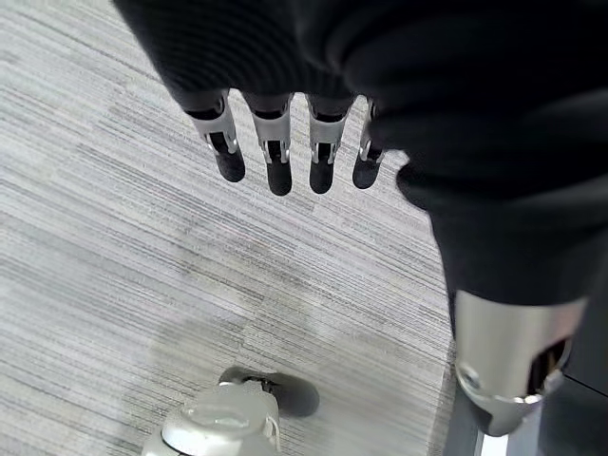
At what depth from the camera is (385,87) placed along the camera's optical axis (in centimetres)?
5.5

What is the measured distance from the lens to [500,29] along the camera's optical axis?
4.3cm

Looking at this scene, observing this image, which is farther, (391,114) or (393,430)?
(393,430)

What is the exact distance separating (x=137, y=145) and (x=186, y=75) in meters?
0.556

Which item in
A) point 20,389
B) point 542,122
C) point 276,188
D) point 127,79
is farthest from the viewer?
point 127,79

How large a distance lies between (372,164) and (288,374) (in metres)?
0.457

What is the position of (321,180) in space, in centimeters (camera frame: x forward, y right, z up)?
(19.0, 0.7, 4.1)

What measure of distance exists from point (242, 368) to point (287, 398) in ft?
0.308

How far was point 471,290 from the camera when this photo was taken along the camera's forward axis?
6.5 cm

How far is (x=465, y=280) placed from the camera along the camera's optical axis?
6.5cm

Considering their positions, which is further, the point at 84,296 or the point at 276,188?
the point at 84,296

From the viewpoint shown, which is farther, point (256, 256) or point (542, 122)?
point (256, 256)

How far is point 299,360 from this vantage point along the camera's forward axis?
53.1 centimetres

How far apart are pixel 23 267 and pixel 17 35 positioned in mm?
427

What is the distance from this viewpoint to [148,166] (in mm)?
535

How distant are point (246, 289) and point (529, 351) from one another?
500mm

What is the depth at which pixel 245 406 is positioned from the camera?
0.304 metres

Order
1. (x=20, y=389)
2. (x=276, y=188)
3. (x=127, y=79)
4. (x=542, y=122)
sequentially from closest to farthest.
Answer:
(x=542, y=122)
(x=276, y=188)
(x=20, y=389)
(x=127, y=79)

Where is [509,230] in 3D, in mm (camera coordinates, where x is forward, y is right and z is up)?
(54, 36, 3)

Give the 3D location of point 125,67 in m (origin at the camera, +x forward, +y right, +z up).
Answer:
(0.559, -0.346, 0.332)

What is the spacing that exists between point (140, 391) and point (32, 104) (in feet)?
1.719

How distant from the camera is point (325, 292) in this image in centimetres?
56.4

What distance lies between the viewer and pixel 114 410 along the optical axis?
466 millimetres
